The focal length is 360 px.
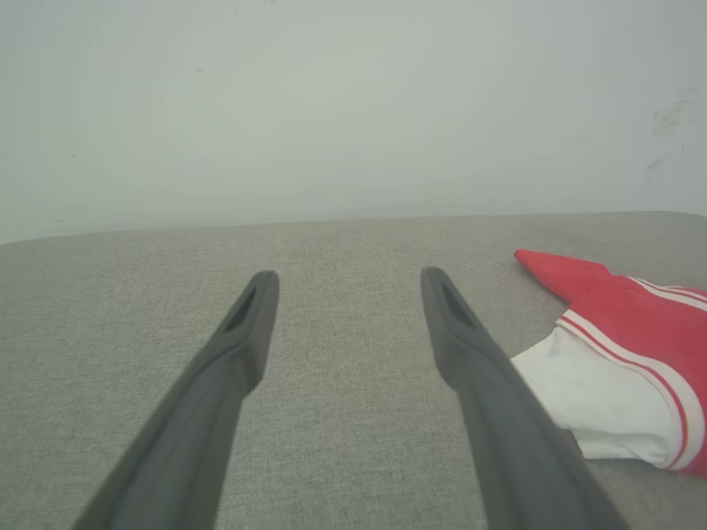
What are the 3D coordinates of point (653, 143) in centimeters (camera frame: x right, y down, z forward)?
(59.1, -23.9, 66.5)

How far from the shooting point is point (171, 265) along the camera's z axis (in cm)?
37.4

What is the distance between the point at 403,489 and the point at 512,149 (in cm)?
60.2

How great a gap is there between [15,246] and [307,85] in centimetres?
42.5

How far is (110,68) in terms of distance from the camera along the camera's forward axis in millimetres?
485

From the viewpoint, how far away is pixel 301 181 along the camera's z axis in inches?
24.13

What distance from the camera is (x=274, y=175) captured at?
601mm

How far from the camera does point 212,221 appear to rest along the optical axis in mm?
633

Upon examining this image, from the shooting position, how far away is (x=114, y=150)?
1.791 ft

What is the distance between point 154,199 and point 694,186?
1091 millimetres

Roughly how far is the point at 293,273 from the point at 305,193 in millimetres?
298

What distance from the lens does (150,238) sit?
43.2cm

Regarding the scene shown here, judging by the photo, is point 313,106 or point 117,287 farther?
point 313,106

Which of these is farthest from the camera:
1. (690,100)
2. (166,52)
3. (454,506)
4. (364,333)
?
(690,100)

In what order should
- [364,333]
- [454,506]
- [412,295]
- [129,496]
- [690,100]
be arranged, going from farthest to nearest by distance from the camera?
[690,100]
[412,295]
[364,333]
[454,506]
[129,496]

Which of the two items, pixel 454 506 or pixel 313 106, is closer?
pixel 454 506

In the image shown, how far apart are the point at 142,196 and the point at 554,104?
0.710 m

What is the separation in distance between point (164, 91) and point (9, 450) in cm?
46.9

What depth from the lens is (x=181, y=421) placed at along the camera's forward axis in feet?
0.208

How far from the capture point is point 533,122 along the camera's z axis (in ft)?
1.998

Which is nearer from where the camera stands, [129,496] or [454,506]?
[129,496]

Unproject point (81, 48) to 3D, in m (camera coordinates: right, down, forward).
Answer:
(-0.362, -0.289, 0.466)

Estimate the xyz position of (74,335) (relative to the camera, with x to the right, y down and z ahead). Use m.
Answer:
(-0.223, 0.056, 0.291)
